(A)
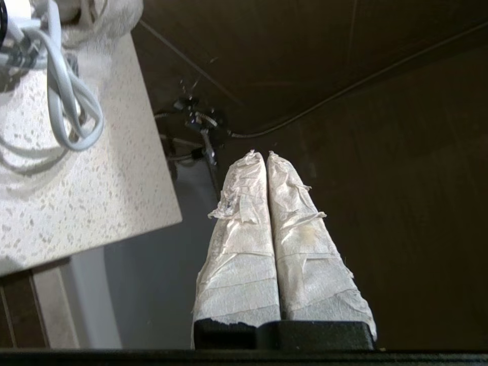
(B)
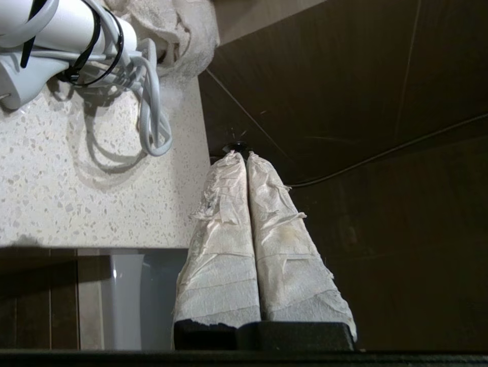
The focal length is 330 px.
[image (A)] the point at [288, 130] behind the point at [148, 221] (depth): 90 cm
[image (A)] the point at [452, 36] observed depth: 87 cm
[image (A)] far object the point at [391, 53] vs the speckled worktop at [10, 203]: the point at [391, 53]
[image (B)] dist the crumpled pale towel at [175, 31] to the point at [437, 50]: 48 cm
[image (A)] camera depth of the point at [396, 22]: 68 cm
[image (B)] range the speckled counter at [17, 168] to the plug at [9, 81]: 5 cm
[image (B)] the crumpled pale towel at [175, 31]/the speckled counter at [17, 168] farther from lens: the crumpled pale towel
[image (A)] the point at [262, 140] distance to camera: 125 cm
